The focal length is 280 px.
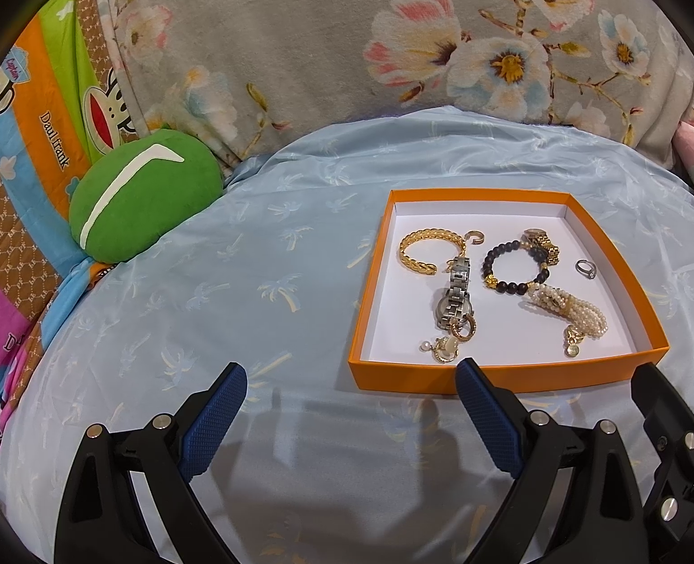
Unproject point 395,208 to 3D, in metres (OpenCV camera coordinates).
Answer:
(0.052, -0.078, 0.284)

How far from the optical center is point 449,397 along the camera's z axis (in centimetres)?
13.3

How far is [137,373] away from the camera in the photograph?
18.6 cm

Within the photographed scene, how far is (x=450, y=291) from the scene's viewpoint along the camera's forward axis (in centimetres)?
17.0

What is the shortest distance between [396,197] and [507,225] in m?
0.119

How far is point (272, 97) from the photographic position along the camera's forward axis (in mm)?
426

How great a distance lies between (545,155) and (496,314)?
1.094 ft

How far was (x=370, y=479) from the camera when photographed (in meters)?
0.108

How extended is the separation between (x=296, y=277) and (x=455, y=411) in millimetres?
175

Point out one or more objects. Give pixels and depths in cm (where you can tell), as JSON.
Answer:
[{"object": "silver watch", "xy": [454, 298], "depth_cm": 17.0}, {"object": "green round cushion", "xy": [142, 199], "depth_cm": 39.2}, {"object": "orange tray", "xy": [439, 378], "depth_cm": 12.5}, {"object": "blue cloth", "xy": [259, 284], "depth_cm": 25.1}, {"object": "silver ring", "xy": [586, 268]}, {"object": "pearl bracelet", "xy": [569, 313]}]

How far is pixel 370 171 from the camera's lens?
0.401 meters

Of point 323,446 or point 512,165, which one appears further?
point 512,165

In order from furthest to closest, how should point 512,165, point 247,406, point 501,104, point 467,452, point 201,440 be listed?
point 501,104 > point 512,165 > point 247,406 > point 467,452 > point 201,440

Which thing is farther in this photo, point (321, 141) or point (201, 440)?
point (321, 141)

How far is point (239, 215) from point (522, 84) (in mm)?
556

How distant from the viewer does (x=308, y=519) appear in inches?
3.73

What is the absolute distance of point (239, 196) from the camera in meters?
0.422

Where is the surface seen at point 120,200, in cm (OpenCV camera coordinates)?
(-42.2, -15.2, 36.8)
